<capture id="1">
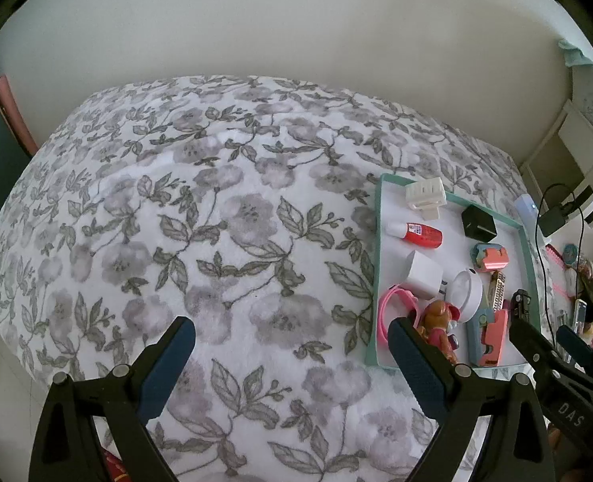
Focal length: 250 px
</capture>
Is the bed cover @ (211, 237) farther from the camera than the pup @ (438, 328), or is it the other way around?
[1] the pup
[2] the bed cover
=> [2]
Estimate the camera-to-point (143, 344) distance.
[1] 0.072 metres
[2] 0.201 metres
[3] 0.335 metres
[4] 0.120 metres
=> [2]
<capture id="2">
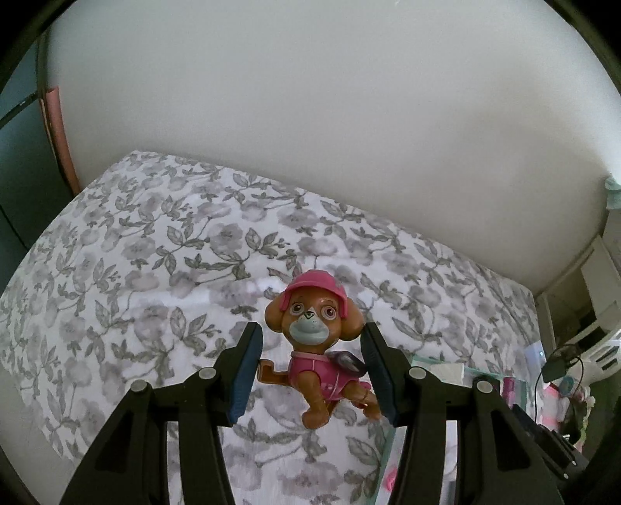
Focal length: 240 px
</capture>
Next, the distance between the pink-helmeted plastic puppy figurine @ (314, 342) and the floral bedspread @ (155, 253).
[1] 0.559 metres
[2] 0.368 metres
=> [2]
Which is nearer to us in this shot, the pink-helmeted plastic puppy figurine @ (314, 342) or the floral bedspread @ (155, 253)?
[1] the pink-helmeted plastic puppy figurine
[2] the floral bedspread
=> [1]
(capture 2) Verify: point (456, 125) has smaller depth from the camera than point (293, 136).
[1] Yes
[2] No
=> [1]
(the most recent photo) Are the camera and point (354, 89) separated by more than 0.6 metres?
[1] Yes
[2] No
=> [2]
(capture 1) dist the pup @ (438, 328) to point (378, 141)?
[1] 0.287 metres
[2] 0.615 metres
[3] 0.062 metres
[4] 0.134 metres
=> [1]
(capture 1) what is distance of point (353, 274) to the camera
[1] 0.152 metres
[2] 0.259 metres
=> [2]
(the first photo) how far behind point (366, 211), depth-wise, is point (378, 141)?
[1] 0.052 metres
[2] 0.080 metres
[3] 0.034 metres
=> [1]
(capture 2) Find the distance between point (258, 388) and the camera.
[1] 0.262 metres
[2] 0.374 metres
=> [1]
